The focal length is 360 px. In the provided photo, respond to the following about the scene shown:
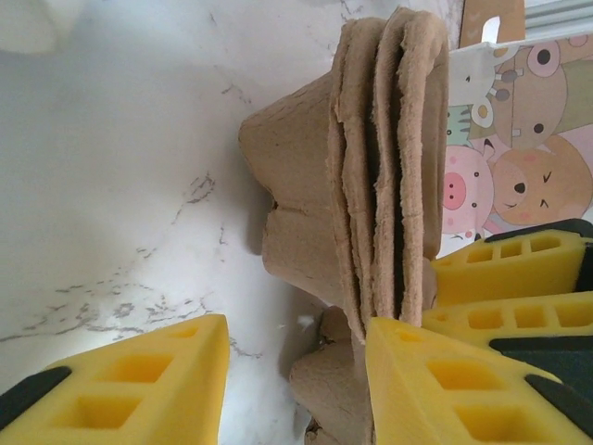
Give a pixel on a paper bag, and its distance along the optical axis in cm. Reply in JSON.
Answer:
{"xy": [519, 167], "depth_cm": 24.5}

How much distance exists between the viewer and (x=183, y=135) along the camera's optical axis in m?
0.114

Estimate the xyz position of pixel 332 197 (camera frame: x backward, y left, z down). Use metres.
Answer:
(-0.090, -0.009, -0.006)

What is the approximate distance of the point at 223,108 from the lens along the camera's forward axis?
5.00 inches

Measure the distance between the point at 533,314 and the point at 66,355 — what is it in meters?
0.133

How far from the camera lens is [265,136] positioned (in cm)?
11.8

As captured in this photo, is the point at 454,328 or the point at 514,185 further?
the point at 514,185

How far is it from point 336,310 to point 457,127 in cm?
16.9

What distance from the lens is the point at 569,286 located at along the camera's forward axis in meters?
0.133

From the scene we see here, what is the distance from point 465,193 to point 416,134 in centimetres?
21.9

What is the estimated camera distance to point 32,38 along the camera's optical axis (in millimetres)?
79

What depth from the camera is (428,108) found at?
152mm

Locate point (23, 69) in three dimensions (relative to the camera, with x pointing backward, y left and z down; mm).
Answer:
(-78, 59, -33)

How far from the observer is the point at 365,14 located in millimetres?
214

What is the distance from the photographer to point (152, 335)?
78 mm

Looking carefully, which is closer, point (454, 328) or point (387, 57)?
point (387, 57)

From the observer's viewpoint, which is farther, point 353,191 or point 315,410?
point 315,410

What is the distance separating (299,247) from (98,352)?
6.9 cm
